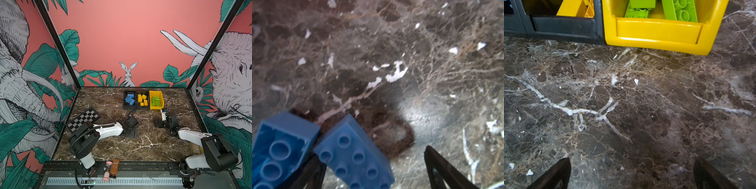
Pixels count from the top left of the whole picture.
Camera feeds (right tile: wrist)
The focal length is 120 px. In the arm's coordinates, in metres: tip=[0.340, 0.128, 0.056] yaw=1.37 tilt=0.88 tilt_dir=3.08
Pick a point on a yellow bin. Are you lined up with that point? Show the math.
Yellow bin: pixel (658, 30)
Spot straight below the gripper: (636, 160)
Offset right in the picture ≈ 0.033 m
Offset up in the picture ≈ 0.121 m
Picture right, in the arm's axes = (cos(yaw), sin(yaw)) = (cos(1.37), sin(1.37)) = (0.199, 0.980)
Picture up, in the arm's axes = (-sin(yaw), cos(yaw)) = (-0.980, 0.199)
Move = offset right × picture right + offset up × picture up = 0.033 × (0.199, 0.980) + 0.121 × (-0.980, 0.199) = (-0.112, 0.056) m
Goal = tip + move = (0.340, 0.128) + (-0.112, 0.056) = (0.228, 0.184) m
Distance to move = √((-0.112)² + 0.056²) = 0.125 m
Lined up (within 0.02 m)? 0.125 ≥ 0.02, so no
